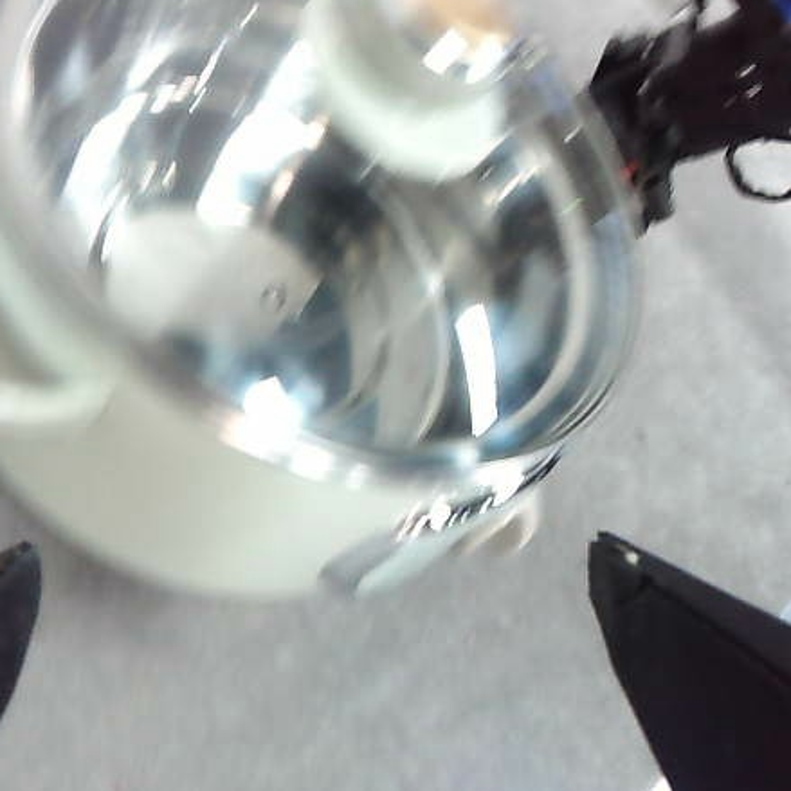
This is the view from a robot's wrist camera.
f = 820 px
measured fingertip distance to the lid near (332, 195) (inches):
11.3
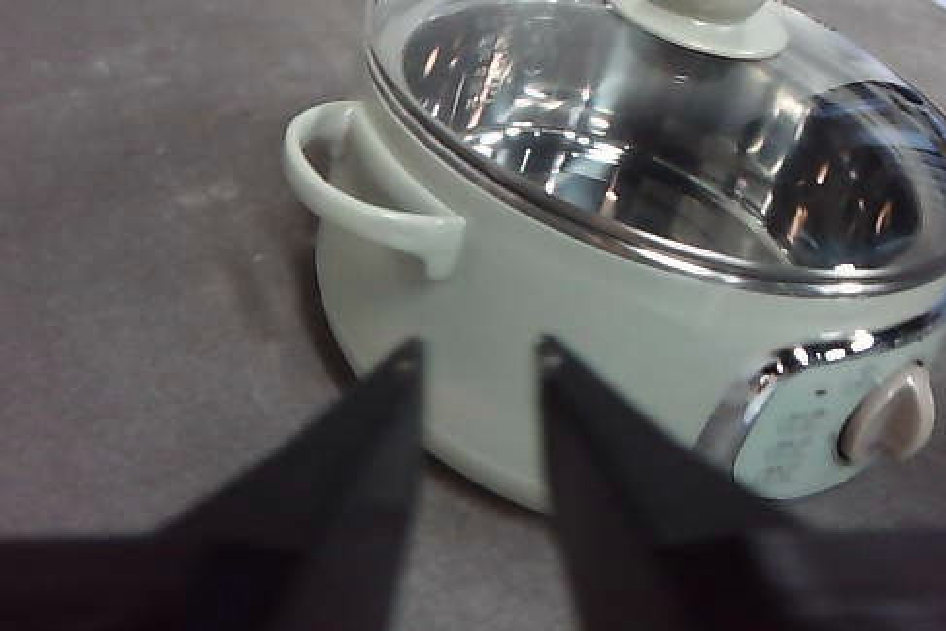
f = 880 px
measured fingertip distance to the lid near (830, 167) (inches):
12.0
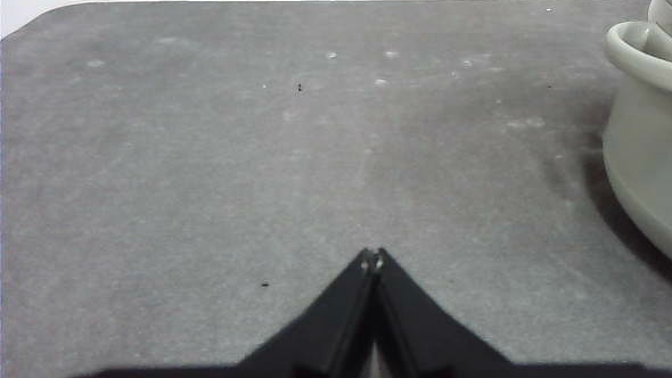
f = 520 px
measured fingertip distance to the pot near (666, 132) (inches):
7.6
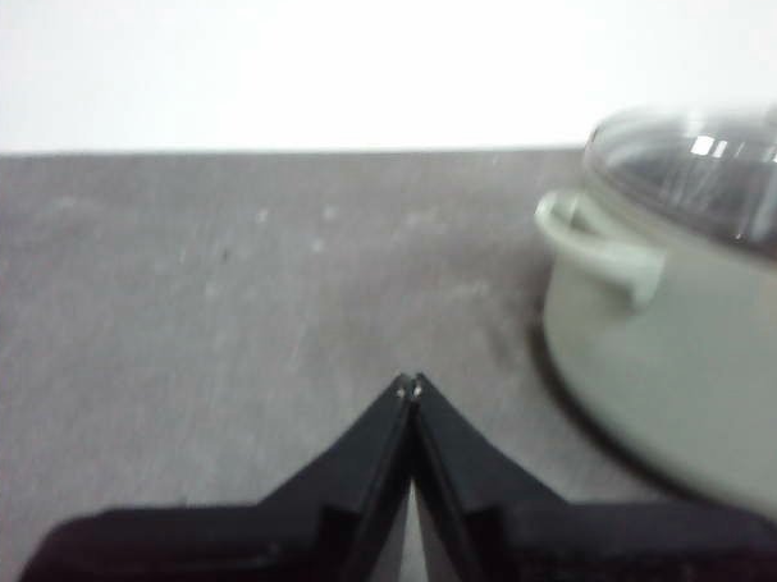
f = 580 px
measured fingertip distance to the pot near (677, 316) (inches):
6.6
